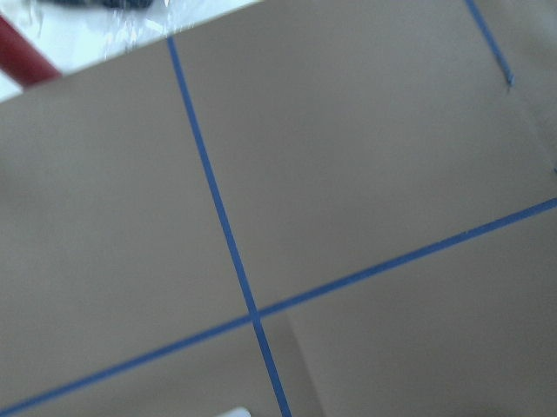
So how far away from us is pixel (142, 76) in this picture?
(a) 0.550 metres
(b) 0.370 metres

(a)

So how far away from us is pixel (270, 80) in this picture?
(a) 1.162 metres
(b) 0.533 metres

(b)

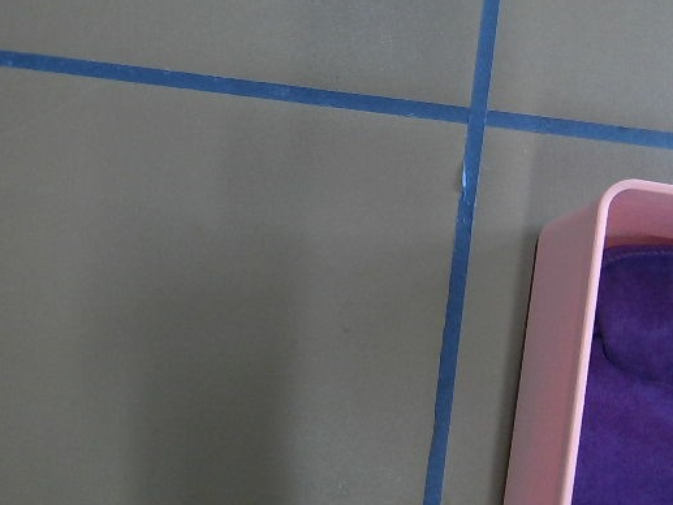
So how far away from us is pixel (594, 500) in this picture?
(a) 0.099 metres
(b) 0.353 metres
(c) 0.187 metres

(b)

So how far away from us is pixel (290, 266) in this picture?
(a) 0.791 metres
(b) 0.362 metres

(b)

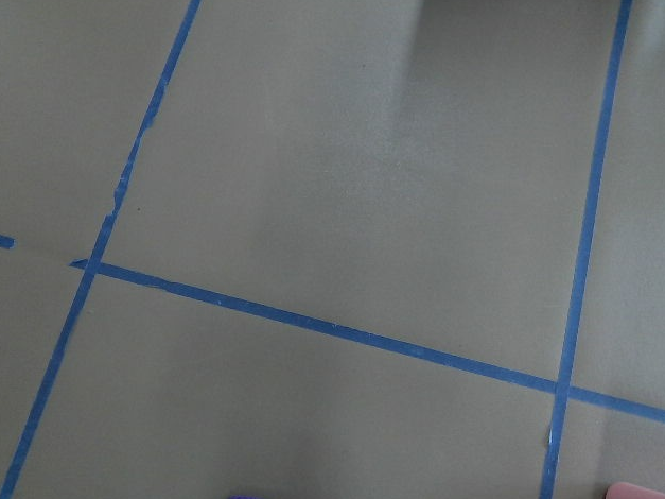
So how far away from us is pixel (579, 36) in this picture?
(a) 0.239 metres
(b) 0.124 metres
(c) 0.064 metres
(d) 0.461 metres

(d)

So how far away from us is pixel (386, 61) in this picture?
(a) 0.452 metres
(b) 0.992 metres

(a)

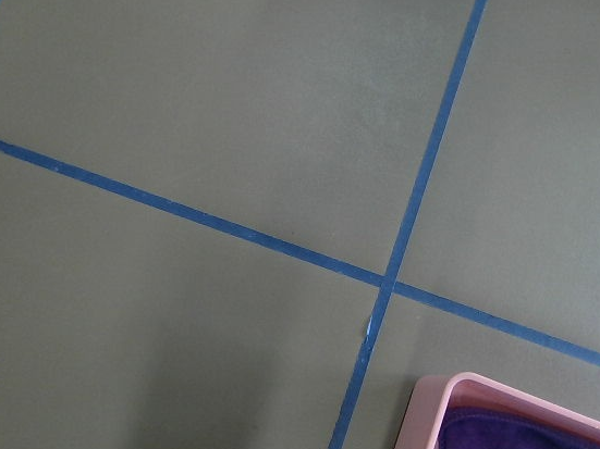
So how far away from us is pixel (337, 19) in this picture?
(a) 0.681 metres
(b) 0.453 metres

(b)

So how far away from us is pixel (20, 151) in this picture?
(a) 1.398 metres
(b) 0.423 metres
(c) 0.769 metres
(d) 2.539 metres

(b)

